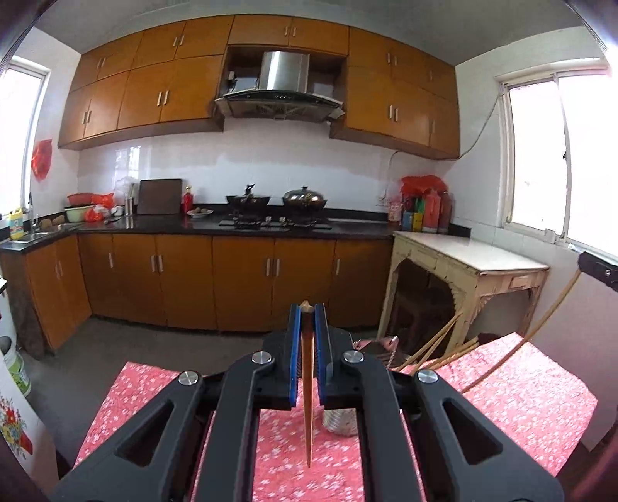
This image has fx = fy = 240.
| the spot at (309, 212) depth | 1.62 meters |
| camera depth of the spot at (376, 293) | 1.61 meters |
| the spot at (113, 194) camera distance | 1.51 meters |
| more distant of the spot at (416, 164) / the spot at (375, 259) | the spot at (416, 164) |
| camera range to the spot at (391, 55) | 1.34 meters |
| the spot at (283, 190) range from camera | 1.85 meters |
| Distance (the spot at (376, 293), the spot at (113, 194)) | 2.29 meters |
